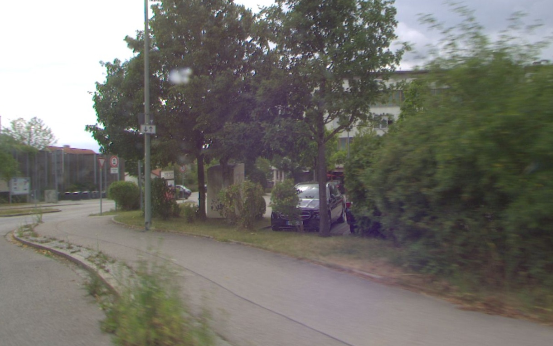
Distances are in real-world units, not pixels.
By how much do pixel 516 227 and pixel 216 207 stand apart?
13974 mm

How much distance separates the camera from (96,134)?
48.5 ft

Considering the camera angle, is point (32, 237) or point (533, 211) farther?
point (32, 237)

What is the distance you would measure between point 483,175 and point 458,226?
25.7 inches

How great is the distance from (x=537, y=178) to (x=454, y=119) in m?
1.17

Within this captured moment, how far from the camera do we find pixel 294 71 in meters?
12.1

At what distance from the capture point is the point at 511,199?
5.16 m

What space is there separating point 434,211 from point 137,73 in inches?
447

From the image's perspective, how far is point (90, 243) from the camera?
10080 mm

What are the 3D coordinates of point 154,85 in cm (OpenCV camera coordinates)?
(-401, -280, 1478)

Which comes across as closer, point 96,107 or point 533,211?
point 533,211

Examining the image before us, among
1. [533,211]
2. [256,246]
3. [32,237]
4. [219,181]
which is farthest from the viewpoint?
[219,181]

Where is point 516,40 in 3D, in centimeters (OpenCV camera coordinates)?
(239, -127, 436)

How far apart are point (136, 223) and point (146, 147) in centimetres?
328

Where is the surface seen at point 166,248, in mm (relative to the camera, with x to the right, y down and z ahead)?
(-2168, 1435, 8844)

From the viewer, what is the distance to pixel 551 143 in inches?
152

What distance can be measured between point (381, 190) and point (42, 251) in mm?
7584

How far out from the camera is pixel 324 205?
39.2 ft

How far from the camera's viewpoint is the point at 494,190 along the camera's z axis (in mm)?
5011

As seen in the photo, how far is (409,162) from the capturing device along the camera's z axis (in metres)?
5.46

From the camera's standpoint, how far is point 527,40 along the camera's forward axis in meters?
4.47

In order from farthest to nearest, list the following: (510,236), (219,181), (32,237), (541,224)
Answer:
1. (219,181)
2. (32,237)
3. (510,236)
4. (541,224)

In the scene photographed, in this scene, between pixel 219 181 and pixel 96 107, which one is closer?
pixel 96 107
